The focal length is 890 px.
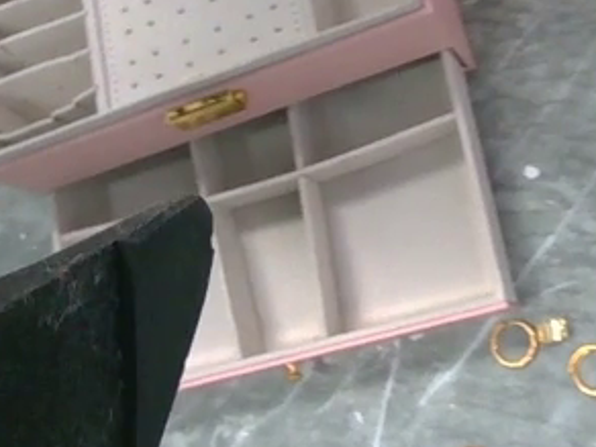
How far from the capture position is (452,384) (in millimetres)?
416

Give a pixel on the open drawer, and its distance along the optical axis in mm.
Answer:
(390,221), 435 mm

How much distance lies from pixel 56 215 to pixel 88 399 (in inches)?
15.15

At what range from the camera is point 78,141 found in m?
0.433

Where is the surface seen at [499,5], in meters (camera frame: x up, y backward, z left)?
(0.111, -0.436, -0.102)

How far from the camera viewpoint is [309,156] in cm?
44.2

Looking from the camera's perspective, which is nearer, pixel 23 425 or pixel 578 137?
pixel 23 425

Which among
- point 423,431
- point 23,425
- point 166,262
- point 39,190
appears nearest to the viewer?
point 23,425

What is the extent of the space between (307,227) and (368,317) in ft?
0.171

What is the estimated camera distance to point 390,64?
41.3cm

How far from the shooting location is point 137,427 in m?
0.135

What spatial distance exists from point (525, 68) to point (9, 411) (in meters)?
0.364

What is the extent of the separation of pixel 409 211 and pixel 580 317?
96 millimetres

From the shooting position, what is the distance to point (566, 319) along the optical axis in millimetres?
397

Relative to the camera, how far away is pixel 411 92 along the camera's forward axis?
1.439 feet

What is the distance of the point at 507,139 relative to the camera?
423 millimetres

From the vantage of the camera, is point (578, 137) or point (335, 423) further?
point (335, 423)

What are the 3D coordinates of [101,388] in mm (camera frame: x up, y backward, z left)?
(-20, -124, 24)
